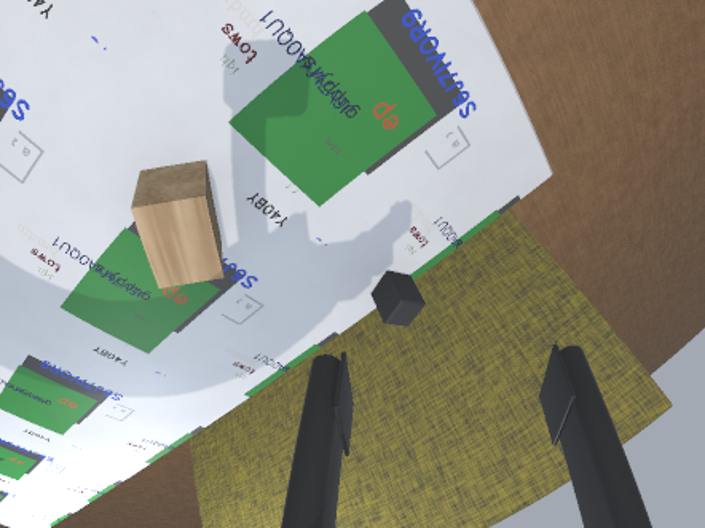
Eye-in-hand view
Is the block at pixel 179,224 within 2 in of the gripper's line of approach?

no

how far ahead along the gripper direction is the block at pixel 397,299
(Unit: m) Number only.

0.134

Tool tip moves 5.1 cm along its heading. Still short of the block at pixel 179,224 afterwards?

yes

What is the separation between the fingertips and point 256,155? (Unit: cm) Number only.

14.3

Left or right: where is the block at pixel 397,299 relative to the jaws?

left

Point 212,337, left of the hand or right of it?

left

